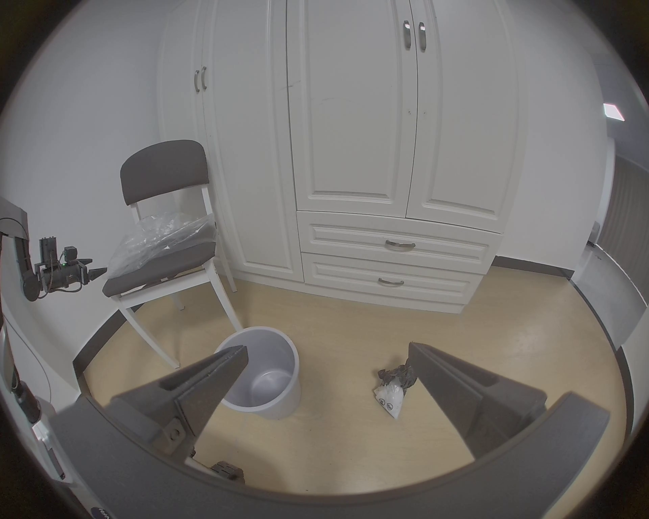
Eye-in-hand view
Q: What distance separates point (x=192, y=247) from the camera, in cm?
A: 45.5 cm
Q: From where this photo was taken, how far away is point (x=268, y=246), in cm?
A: 79.7 cm
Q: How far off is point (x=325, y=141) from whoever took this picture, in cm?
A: 49.6 cm
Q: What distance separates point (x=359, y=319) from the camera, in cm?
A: 76.2 cm
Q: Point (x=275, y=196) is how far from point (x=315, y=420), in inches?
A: 31.1 in
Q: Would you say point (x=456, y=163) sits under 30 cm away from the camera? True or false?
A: false
